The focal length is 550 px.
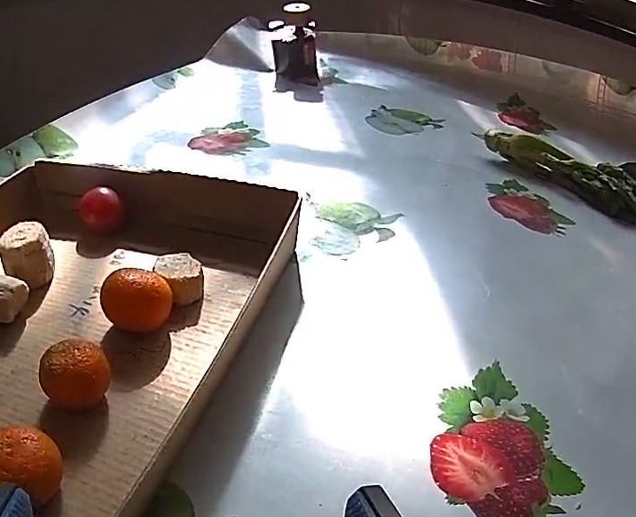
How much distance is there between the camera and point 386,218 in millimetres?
379

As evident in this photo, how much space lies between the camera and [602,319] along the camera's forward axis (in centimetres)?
30.9

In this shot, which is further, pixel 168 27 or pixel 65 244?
pixel 168 27

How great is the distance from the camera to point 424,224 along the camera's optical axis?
376 millimetres

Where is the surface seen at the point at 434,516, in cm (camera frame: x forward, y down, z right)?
(19.2, 9.6, 4.9)

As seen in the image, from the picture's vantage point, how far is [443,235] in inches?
14.48

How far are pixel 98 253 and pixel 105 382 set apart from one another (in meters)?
0.129

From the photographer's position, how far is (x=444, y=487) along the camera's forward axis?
0.667 ft

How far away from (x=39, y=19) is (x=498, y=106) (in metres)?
1.512

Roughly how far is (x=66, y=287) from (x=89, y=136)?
23.7 cm

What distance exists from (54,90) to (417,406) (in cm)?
177.4

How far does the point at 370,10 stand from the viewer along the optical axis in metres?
1.255

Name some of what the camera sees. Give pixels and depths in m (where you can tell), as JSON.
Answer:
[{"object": "small red fruit", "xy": [100, 207], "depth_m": 0.325}, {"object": "shallow cardboard tray", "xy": [266, 266]}, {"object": "dark jar", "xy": [294, 45], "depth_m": 0.663}]

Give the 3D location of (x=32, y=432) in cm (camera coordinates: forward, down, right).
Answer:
(17.3, 6.3, -10.4)

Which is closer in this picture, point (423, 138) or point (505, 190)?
point (505, 190)

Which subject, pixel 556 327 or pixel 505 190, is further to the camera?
pixel 505 190

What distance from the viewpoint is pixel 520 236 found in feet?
1.247

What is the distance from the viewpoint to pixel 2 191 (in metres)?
0.328
